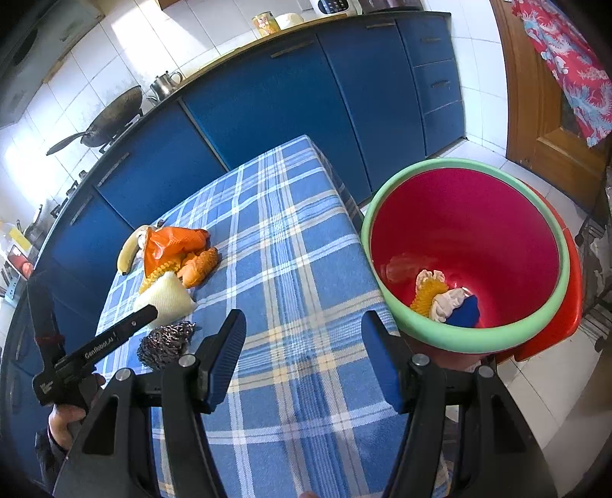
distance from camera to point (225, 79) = 50 centimeters
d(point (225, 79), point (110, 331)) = 67 centimeters
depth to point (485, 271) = 31 centimeters
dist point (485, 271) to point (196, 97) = 79 centimeters
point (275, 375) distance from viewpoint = 17 centimeters
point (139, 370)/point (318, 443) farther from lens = point (139, 370)
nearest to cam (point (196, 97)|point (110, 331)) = point (110, 331)
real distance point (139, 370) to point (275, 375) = 21 centimeters
